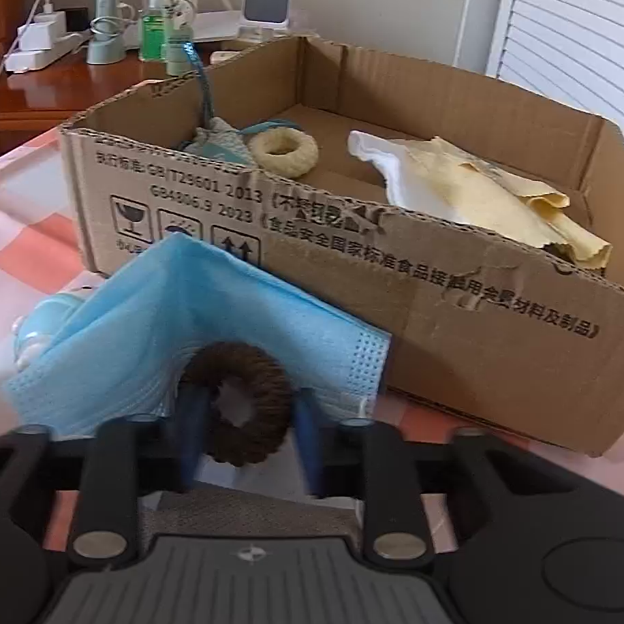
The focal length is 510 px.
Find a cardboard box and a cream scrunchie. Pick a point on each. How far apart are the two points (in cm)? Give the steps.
Cardboard box: pixel (527, 343), depth ≈ 14.8 cm
Cream scrunchie: pixel (281, 150), depth ≈ 29.8 cm
Gap across the image ≈ 12.2 cm
Depth gap = 29.8 − 14.8 = 15.0 cm
Total distance = √(gap across the image² + depth gap²) = √(12.2² + 15.0²) = 19.3 cm
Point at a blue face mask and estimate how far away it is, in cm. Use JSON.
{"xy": [118, 359], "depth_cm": 15.0}
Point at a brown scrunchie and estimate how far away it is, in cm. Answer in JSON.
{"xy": [251, 442], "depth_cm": 12.9}
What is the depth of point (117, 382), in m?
0.15
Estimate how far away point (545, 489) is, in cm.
7.2
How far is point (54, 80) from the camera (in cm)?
65.1
